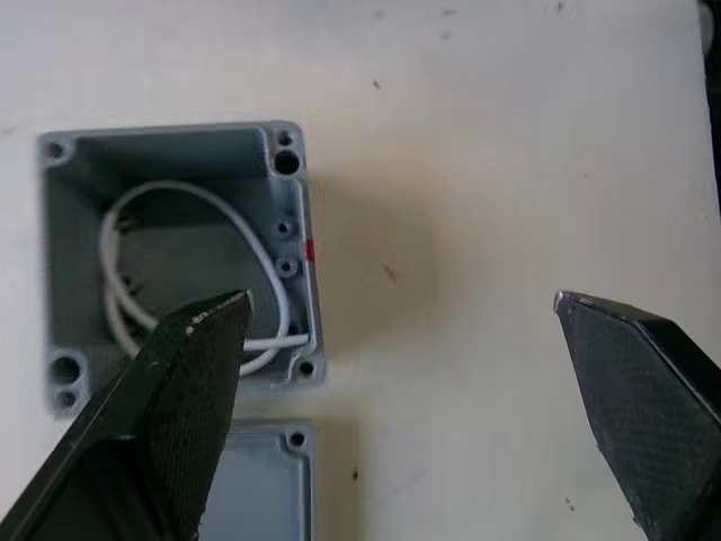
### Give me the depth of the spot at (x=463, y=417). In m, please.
I'd say 0.154 m.

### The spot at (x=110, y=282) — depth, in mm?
Approximately 145 mm.

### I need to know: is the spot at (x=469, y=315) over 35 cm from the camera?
no

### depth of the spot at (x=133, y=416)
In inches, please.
Maybe 2.3 in.

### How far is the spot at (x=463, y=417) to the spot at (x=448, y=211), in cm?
I'd say 7.3 cm.

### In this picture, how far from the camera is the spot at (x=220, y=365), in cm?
Looks like 8.1 cm.

